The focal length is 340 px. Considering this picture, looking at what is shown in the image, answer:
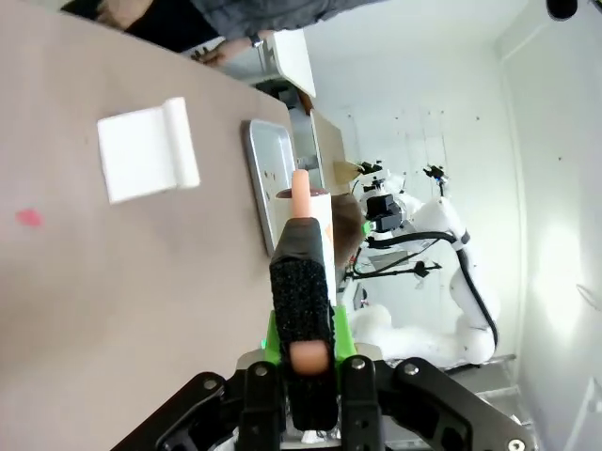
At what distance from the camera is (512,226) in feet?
11.188

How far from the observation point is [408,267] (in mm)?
2962

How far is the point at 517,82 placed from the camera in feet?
9.062

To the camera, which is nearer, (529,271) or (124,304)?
(124,304)

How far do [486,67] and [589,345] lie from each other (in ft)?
10.142

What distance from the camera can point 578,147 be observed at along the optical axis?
1.958m

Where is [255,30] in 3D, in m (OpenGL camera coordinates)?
(-0.120, 0.485, -0.663)

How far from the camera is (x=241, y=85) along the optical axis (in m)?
0.763

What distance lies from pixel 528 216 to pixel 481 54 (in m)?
1.936

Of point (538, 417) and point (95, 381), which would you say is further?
point (538, 417)

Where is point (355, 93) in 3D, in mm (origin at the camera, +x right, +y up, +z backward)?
(556, 1773, -3720)

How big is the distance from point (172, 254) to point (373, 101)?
147.46 inches

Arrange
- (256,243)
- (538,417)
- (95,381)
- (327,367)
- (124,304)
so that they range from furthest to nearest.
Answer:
(538,417) → (256,243) → (124,304) → (95,381) → (327,367)

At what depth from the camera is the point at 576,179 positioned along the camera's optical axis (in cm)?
206.5

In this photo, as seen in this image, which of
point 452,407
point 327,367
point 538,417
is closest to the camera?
point 452,407

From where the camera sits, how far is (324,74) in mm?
3761

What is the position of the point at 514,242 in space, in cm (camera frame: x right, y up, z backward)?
(237.5, 0.8, -342.9)

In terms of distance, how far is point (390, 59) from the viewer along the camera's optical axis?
11.452 ft

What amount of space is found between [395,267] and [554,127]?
76.32 inches

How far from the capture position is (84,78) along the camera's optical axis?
309mm

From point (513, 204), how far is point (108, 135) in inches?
156.64

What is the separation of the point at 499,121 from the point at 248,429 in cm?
411.1

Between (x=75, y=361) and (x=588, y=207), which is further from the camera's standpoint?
(x=588, y=207)
